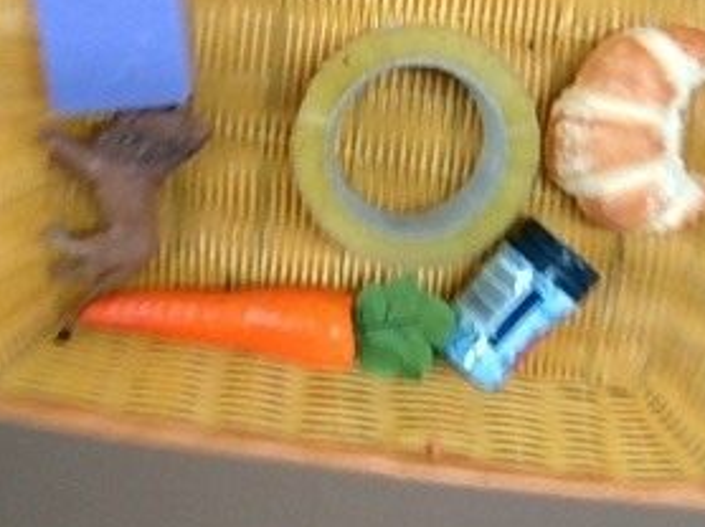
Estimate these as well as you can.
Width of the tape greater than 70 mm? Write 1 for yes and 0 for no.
1

